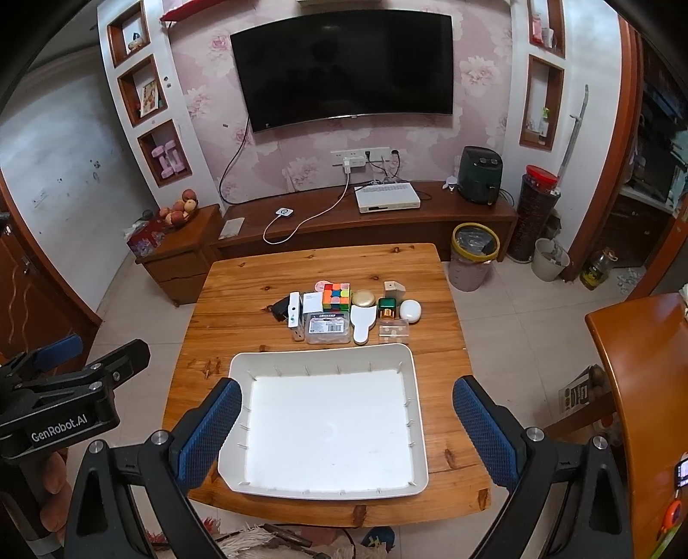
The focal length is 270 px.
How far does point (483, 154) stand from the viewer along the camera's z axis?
1120 millimetres

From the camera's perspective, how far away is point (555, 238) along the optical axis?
4.343ft

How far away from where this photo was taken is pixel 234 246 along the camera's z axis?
1328mm

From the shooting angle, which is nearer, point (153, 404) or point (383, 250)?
point (383, 250)

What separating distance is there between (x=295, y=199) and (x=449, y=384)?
1354 mm

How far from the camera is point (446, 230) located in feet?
4.31

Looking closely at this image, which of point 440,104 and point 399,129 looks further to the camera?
point 399,129

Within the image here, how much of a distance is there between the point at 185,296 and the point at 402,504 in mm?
1630

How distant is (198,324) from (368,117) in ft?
4.20

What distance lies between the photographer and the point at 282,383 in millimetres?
483

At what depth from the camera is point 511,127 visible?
105.4cm

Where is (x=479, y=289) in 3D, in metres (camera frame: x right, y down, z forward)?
(0.744, -0.083, 1.378)

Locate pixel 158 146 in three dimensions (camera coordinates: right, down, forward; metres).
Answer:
(-1.129, -0.938, 1.065)

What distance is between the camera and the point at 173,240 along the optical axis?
119.4 cm

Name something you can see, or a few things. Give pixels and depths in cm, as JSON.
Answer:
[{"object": "white tray", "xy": [419, 430], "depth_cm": 34.4}]

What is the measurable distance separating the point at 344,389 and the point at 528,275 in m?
1.53

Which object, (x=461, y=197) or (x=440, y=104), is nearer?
(x=440, y=104)

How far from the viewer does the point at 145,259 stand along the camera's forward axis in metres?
1.15
